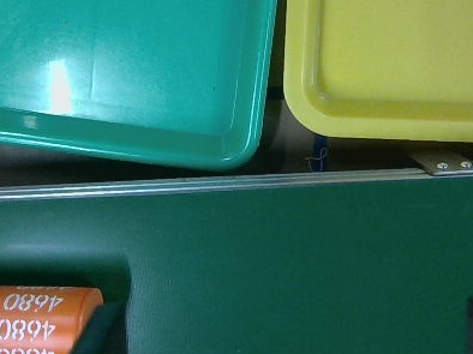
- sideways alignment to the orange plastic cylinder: 160 millimetres to the left.
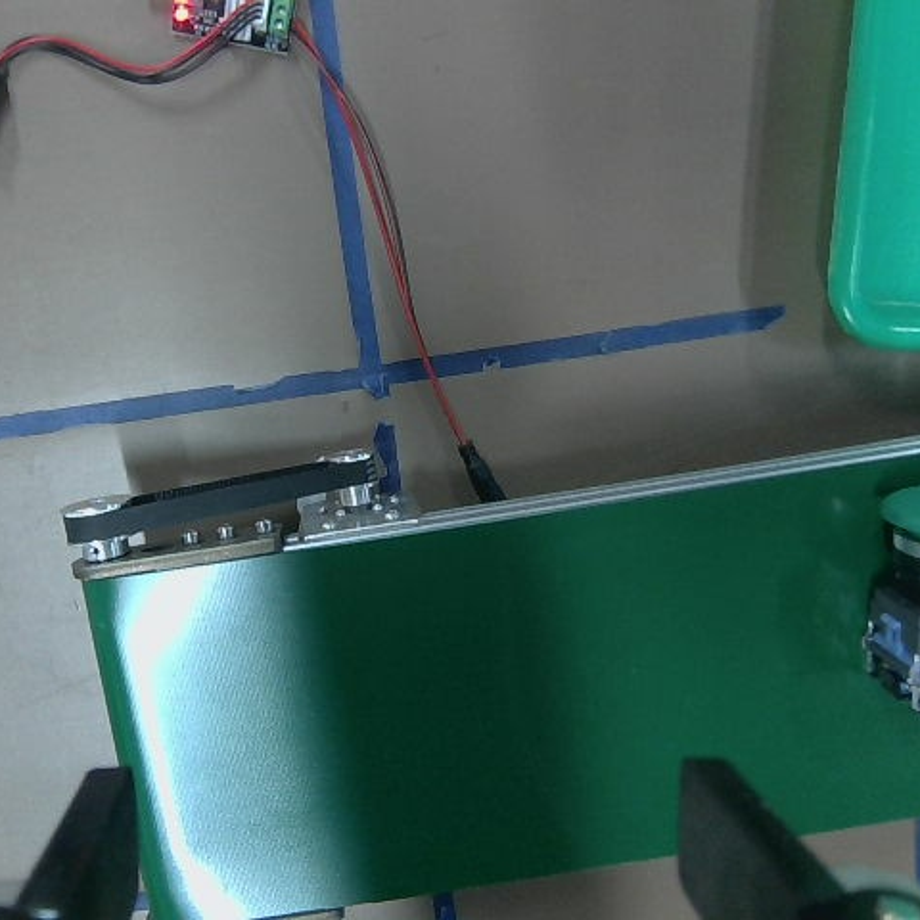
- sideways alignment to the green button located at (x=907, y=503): 201 millimetres to the right.
